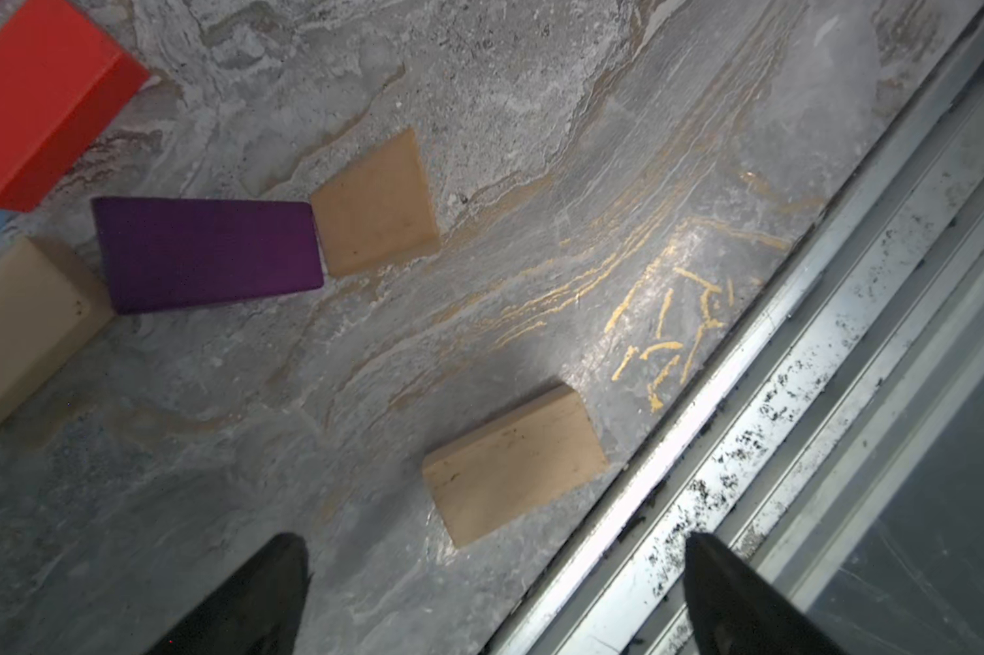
Prompt: Going 30 mm along the direction the fingers point: short of the plain wood block at (x=515, y=462) still?
Response: yes

Prompt: What's the lateral misalignment of the plain wood block at (x=515, y=462) relative to the jaws? Reply in plain English.
Response: That's 6 mm right.

